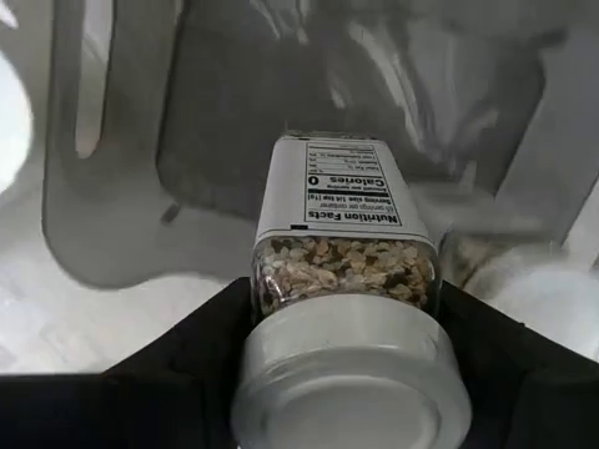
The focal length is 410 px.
- which of the spot at pixel x=147, y=266 and the white-lidded jar near x=343, y=299 does the camera see from farther away
Answer in JSON.
- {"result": "spot at pixel x=147, y=266"}
- Need to know the nearer one: the spot at pixel x=136, y=231 or the spot at pixel x=237, y=358. Answer in JSON.
- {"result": "spot at pixel x=237, y=358"}
- The spot at pixel x=248, y=147 or the spot at pixel x=318, y=273: which one is nearer the camera? Answer in JSON.
- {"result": "spot at pixel x=318, y=273"}
- Need depth of the spot at pixel x=337, y=26 from the camera. (Unit: centimeters) Answer in JSON.
- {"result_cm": 18}
- Let me know the depth of the spot at pixel x=261, y=34. (Unit: centimeters) Answer in JSON.
- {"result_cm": 18}
